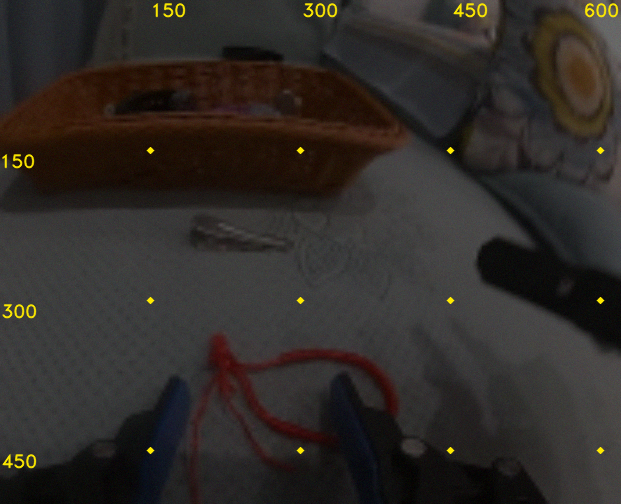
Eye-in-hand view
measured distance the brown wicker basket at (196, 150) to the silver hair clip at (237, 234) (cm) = 5.9
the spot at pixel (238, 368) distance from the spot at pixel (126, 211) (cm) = 13.0
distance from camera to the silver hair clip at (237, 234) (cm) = 17.9
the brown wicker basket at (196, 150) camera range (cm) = 18.8
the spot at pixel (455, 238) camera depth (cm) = 25.3
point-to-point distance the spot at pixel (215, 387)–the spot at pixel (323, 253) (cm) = 10.0
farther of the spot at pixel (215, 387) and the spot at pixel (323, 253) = spot at pixel (323, 253)
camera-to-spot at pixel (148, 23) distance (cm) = 79.8
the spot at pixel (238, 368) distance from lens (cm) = 12.5
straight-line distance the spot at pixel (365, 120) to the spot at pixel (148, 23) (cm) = 99.1
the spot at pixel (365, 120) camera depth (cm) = 24.8
